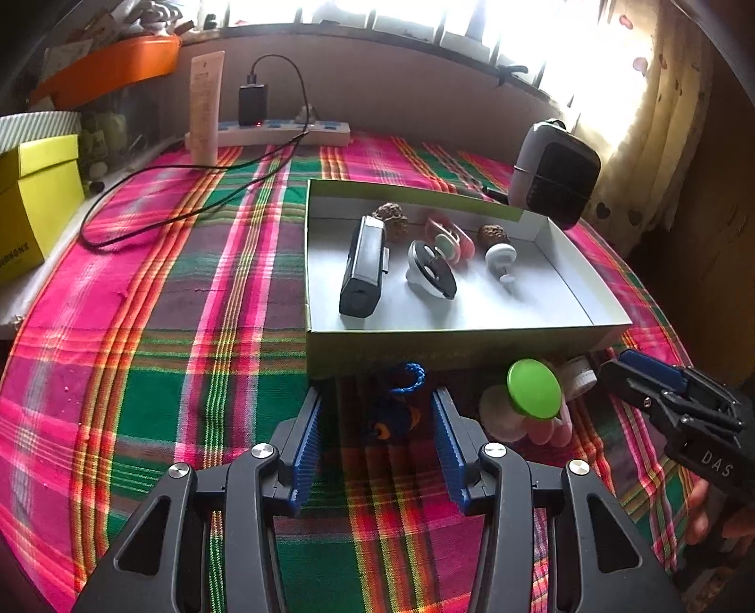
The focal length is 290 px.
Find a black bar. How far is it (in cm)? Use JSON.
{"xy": [363, 266], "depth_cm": 14.7}
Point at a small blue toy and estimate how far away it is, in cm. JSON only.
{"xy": [399, 415], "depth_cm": 11.4}
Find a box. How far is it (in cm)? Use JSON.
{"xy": [424, 352], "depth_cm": 12.6}
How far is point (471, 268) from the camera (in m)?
0.22
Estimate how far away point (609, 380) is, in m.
0.12
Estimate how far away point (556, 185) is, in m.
0.28
